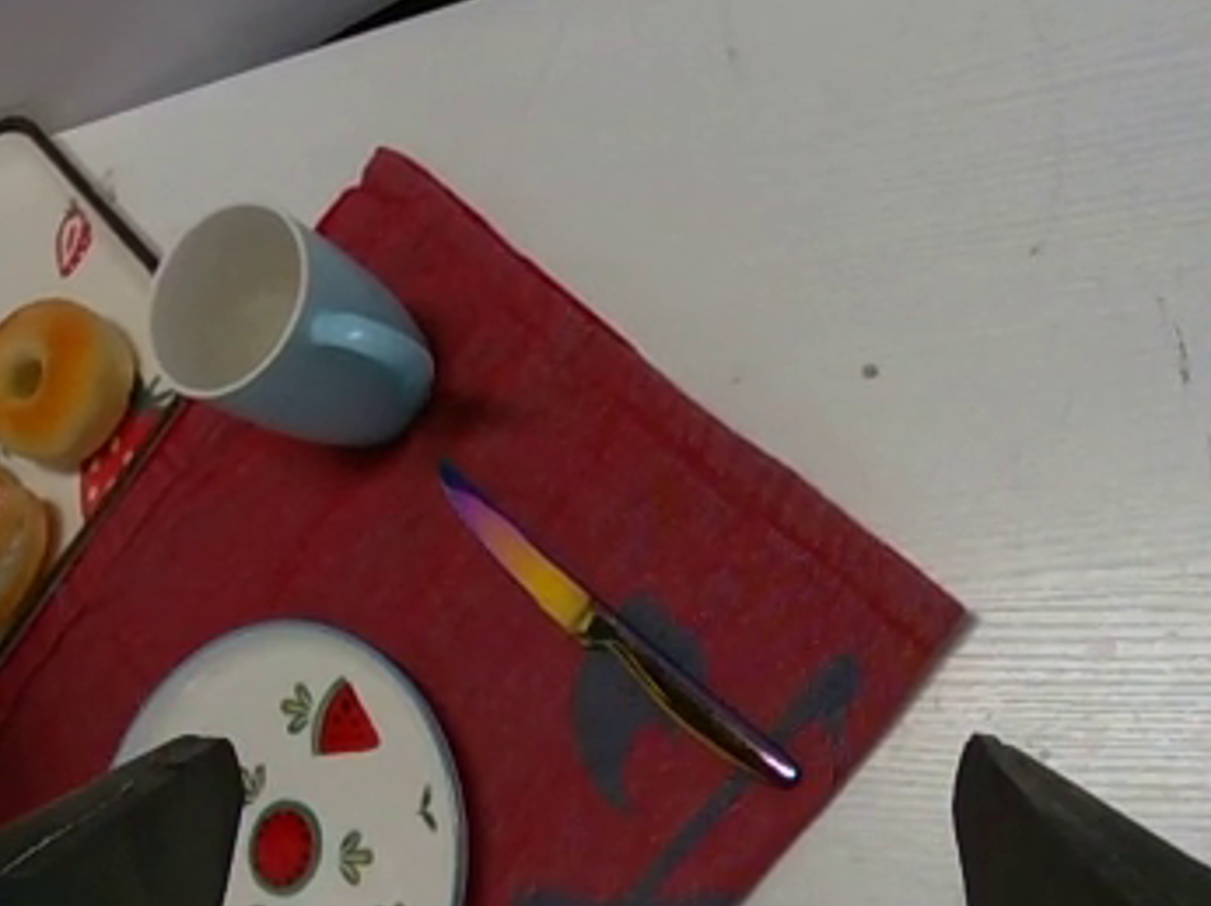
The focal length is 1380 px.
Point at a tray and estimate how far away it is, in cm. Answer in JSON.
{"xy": [15, 229], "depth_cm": 77.3}
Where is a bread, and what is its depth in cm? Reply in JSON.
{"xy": [57, 369], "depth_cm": 68.0}
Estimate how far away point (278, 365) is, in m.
0.517
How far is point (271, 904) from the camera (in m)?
0.588
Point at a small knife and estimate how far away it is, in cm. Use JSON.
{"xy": [554, 589], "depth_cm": 55.2}
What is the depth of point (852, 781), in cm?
49.1
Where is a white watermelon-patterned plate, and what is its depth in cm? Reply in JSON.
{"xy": [344, 897], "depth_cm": 57.0}
